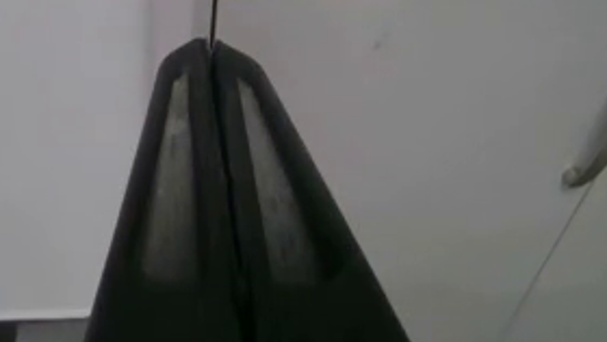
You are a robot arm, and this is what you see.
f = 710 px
* **range to point (460,74) (inches):** 13.9
* **farthest of point (438,258) and point (55,126):** point (55,126)
* **point (412,24) depth (inches):** 12.7
* **distance point (412,24) to point (460,74) (inches):** 1.7
* **point (306,61) vs point (18,172) farther:** point (18,172)
* **point (423,81) distance to camera (inches):** 13.7
